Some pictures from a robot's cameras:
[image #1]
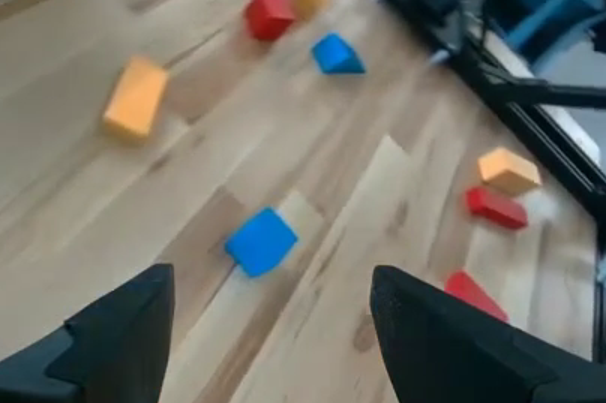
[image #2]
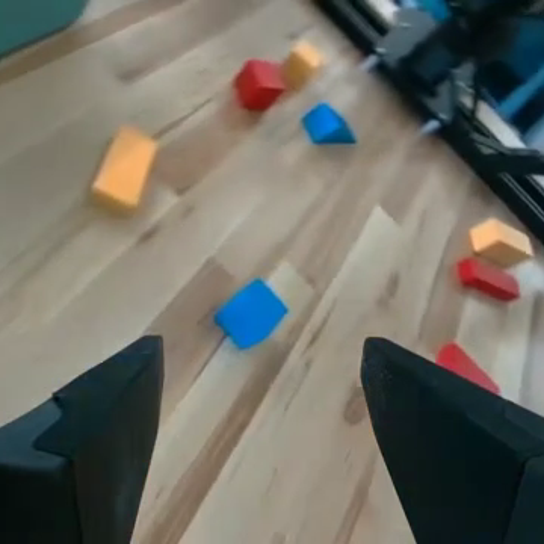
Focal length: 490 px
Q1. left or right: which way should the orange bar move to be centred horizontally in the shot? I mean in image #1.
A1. Right.

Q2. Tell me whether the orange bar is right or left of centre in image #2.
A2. Left.

